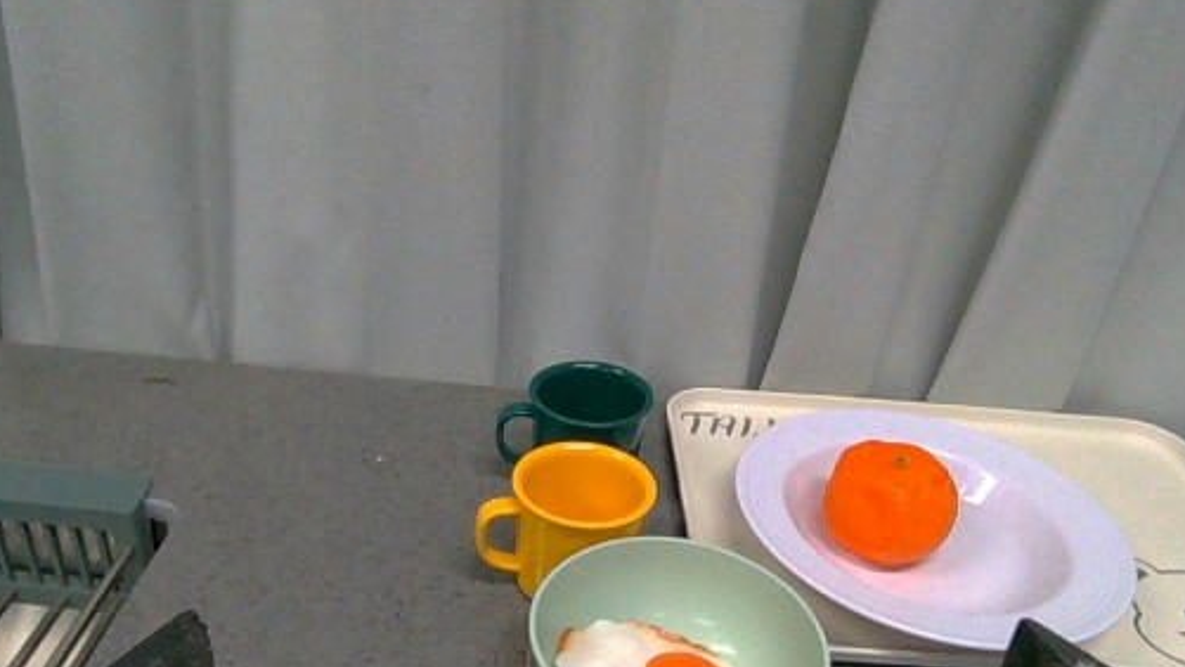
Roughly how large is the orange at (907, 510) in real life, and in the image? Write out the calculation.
Physical size ≈ 7.2 cm
Edge pixels: (831, 473), (950, 532)
Apparent size = √((950 - 831)² + (532 - 473)²) = 133 px
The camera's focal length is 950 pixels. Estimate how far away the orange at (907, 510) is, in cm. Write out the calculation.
Depth = focal length × physical size / apparent size = 950 × 7.2 / 133 = 51.4 cm
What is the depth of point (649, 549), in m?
0.474
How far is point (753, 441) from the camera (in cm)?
62.3
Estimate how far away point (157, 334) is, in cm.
73.0
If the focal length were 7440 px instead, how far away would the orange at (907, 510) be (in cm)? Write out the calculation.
Depth = focal length × physical size / apparent size = 7440 × 7.2 / 133 = 402.8 cm
